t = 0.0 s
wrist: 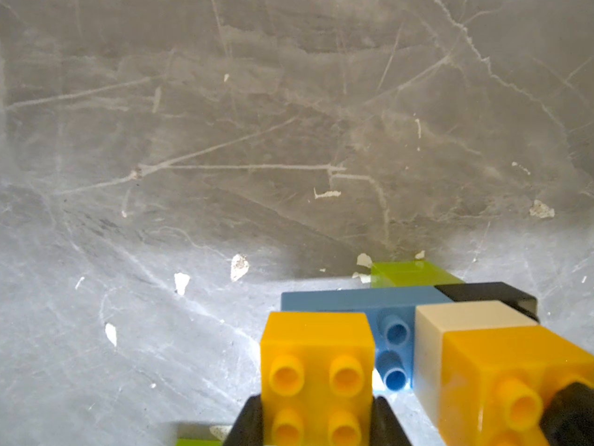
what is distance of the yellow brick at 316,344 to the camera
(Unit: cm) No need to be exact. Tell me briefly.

Depth: 8 centimetres.

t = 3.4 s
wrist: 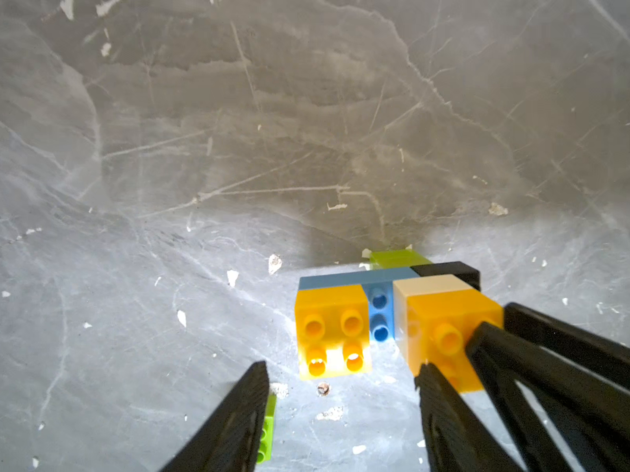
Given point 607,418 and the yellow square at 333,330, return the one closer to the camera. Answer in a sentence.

Point 607,418 is closer.

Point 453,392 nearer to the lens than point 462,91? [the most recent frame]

yep

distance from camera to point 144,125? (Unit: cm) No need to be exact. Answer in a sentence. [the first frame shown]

It's about 15 centimetres away.

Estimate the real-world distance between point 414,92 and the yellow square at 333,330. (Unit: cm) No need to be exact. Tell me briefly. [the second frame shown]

About 15 centimetres, straight-line.

